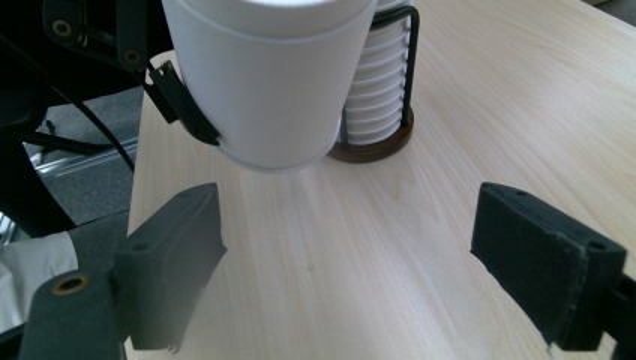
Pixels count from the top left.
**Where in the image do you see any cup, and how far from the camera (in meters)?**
(270,83), 0.118m

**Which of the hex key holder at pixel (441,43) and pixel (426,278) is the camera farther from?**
I don't see the hex key holder anywhere in the frame.

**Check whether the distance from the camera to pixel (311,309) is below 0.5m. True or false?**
true

